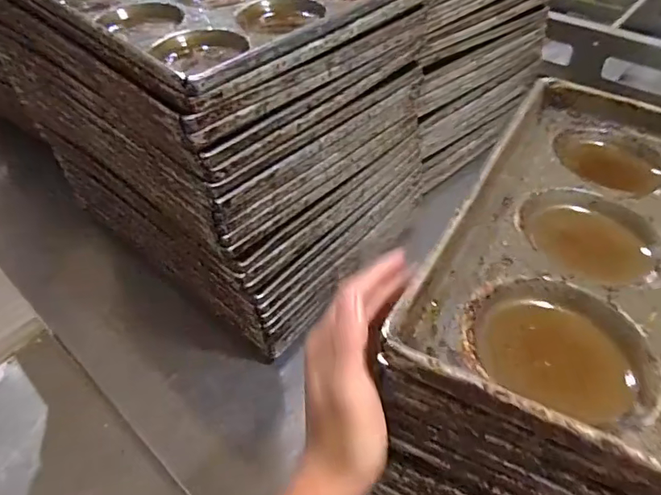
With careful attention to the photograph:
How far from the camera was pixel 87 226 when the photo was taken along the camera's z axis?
3.458ft

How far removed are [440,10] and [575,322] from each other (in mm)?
544

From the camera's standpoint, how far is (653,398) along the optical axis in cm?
27.2

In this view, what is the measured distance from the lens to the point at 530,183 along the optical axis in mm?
410

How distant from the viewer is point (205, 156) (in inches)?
19.16

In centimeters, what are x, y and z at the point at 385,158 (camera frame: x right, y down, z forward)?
(8.1, -13.2, 73.8)

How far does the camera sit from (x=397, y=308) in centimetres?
27.4

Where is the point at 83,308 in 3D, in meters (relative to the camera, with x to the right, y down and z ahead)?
(-0.471, 0.115, 0.963)

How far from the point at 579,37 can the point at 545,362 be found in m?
1.150

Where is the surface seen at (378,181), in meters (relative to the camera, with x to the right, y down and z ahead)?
(0.072, -0.100, 0.750)

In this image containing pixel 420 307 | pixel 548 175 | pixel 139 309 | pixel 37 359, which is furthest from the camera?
pixel 139 309

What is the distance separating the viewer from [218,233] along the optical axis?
0.547 metres

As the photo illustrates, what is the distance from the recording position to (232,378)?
0.755 metres

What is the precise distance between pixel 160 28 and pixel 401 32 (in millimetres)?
286

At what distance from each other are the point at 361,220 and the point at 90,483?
528 millimetres

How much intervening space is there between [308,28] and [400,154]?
309 mm

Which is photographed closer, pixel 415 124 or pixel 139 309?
pixel 415 124

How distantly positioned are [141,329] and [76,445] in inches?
11.01

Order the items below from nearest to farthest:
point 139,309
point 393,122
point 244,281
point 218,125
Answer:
1. point 218,125
2. point 244,281
3. point 393,122
4. point 139,309

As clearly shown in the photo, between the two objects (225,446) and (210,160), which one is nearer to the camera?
(210,160)

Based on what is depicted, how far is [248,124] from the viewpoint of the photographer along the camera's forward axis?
0.499 meters

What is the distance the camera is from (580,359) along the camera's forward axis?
299 millimetres

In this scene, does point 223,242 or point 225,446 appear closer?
point 223,242
